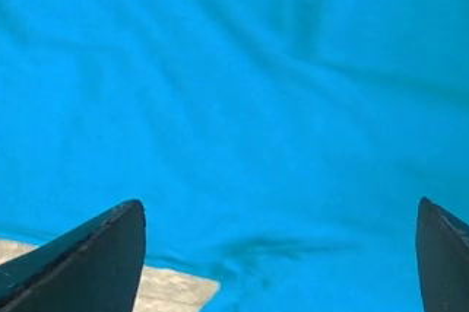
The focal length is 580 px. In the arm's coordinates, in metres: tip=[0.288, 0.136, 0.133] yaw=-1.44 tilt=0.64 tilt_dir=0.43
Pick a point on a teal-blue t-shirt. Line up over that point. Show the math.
Teal-blue t-shirt: at (301, 16)
Where the gripper would land: (347, 116)
Error right in the picture ≈ -0.021 m
Error up in the picture ≈ 0.045 m
Picture right, in the arm's axes = (cos(yaw), sin(yaw)) = (cos(-1.44), sin(-1.44)) = (0.130, -0.991)
Picture up, in the arm's axes = (-sin(yaw), cos(yaw)) = (0.991, 0.130)
Move = error right × picture right + error up × picture up = -0.021 × (0.130, -0.991) + 0.045 × (0.991, 0.130) = (0.042, 0.027) m
Target = tip + move = (0.288, 0.136) + (0.042, 0.027) = (0.330, 0.163) m
Distance to move = √(0.042² + 0.027²) = 0.050 m
Already lined up (within 0.02 m)? 0.050 ≥ 0.02, so no
